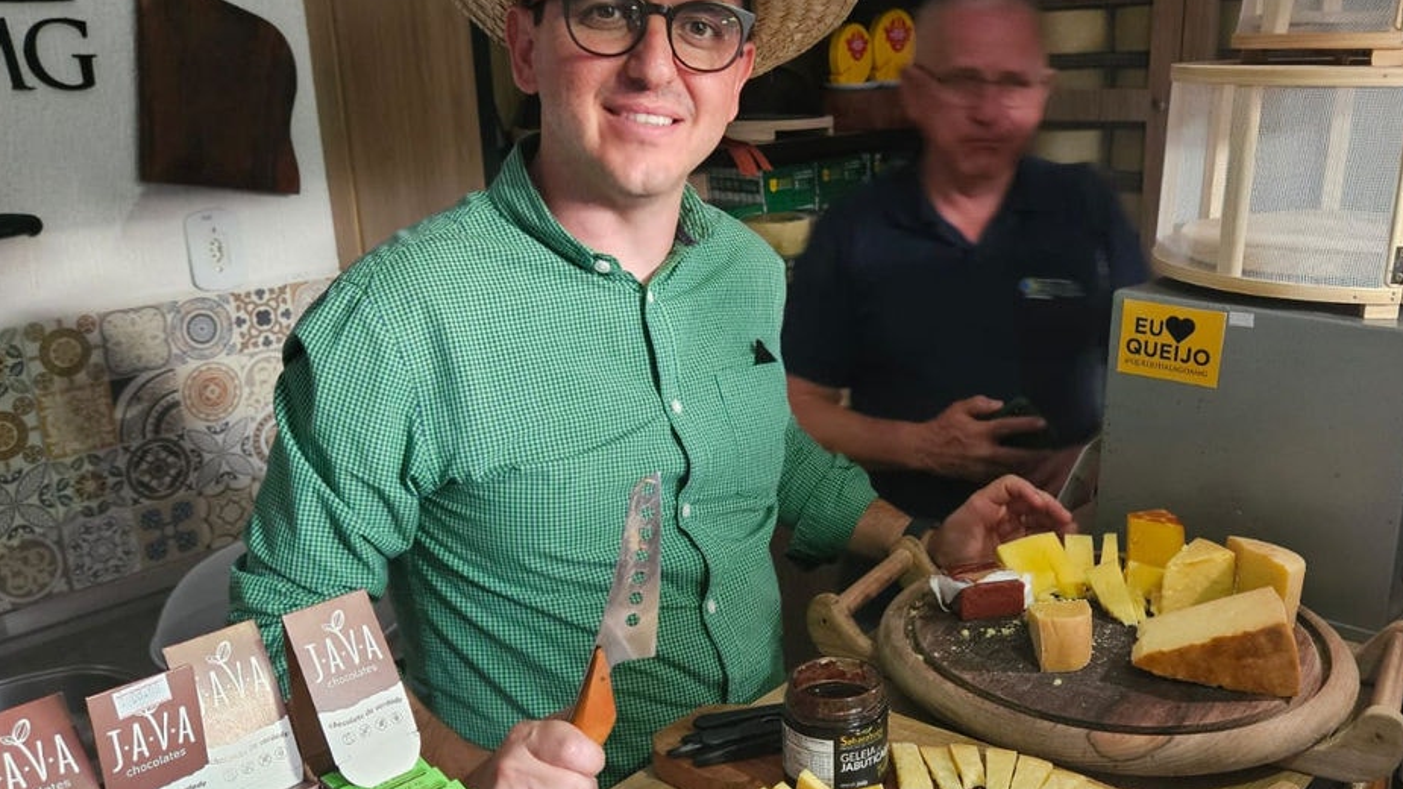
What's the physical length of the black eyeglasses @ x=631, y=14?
17 cm end to end.
